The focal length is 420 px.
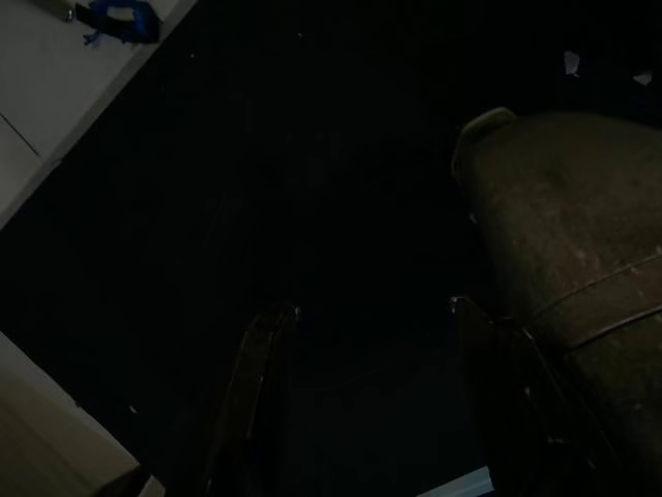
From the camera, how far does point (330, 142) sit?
270 mm

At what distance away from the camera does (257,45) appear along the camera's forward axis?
26.0 cm

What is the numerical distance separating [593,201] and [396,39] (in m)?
0.192

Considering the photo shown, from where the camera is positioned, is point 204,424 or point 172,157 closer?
point 204,424

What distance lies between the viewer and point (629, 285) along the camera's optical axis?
0.079m

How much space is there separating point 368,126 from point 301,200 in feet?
0.221

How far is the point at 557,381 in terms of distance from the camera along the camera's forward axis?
72 mm

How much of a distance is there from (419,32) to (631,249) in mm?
204

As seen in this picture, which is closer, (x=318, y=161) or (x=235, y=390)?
(x=235, y=390)

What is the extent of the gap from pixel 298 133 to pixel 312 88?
2.9 cm

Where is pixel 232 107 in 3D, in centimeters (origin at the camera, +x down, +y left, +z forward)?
(-9.1, 6.7, 27.4)

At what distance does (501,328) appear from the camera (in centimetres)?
8.3

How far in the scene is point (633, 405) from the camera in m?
0.073

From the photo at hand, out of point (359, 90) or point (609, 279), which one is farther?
point (359, 90)

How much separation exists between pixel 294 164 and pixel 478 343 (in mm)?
214

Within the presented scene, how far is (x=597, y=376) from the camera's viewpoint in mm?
76

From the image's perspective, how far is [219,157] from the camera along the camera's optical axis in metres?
0.287

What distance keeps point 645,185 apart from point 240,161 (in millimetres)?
242

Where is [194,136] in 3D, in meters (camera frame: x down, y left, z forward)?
(-0.075, 0.094, 0.283)

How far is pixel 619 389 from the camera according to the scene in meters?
0.074

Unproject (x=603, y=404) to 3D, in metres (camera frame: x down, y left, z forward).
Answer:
(0.028, -0.048, 0.075)
